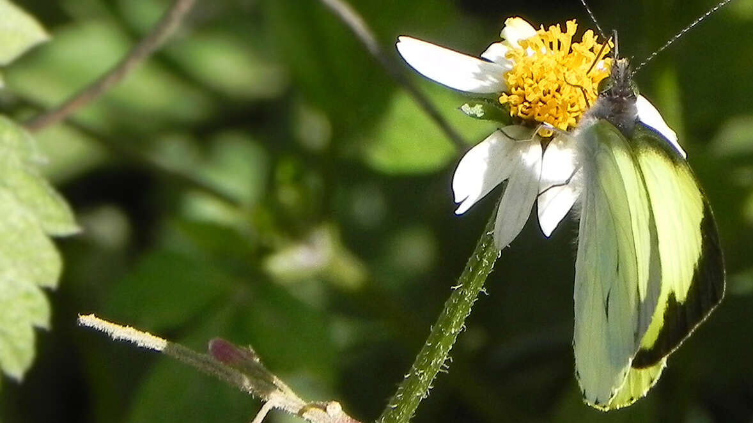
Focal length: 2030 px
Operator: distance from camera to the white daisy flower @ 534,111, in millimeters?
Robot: Roughly 162mm.
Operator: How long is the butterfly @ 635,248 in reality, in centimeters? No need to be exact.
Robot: Roughly 3cm.
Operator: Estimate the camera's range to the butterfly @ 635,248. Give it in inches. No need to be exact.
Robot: Roughly 6in.
